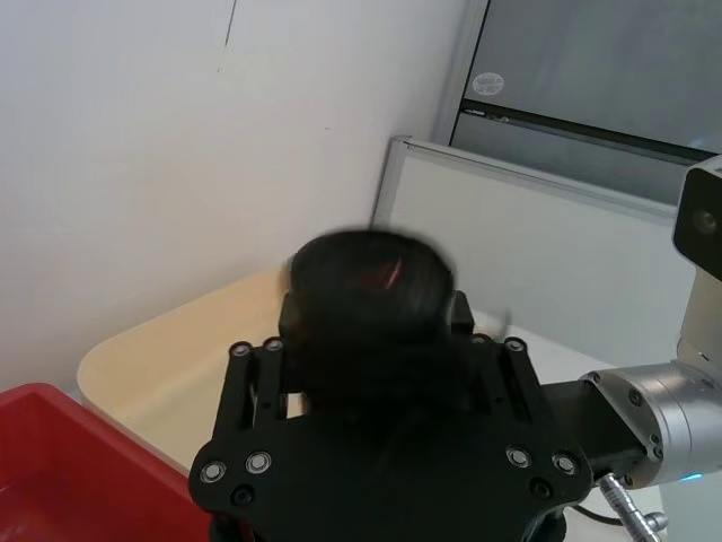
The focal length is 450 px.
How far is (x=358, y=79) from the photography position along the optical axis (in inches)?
24.31

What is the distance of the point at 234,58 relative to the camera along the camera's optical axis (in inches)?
16.31

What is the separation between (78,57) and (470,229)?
2.127 feet

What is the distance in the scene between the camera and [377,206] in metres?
0.856

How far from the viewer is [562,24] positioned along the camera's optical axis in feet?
2.838

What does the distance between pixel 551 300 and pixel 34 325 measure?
0.748m

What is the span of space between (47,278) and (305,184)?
34.3 cm

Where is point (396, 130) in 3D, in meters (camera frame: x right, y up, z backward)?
(0.066, 0.258, -0.805)

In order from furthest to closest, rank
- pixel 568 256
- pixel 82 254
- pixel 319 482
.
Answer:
pixel 568 256 → pixel 82 254 → pixel 319 482

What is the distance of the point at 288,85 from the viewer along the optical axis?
49.6 centimetres

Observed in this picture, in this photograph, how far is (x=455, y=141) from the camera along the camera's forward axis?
3.257ft

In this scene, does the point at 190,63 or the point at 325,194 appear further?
the point at 325,194

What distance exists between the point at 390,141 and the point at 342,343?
71.3cm

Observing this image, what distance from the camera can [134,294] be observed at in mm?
423

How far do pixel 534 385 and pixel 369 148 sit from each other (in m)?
0.648

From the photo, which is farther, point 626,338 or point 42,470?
point 626,338

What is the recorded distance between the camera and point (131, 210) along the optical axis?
1.265 feet

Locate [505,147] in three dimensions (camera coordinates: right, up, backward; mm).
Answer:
(317, 272, -960)

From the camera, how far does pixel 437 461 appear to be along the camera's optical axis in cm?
10.2

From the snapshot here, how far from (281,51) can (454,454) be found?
0.466m

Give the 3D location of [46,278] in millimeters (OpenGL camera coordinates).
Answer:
(-241, -4, -339)

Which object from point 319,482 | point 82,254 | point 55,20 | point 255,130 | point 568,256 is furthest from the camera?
point 568,256

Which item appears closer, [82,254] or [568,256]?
[82,254]
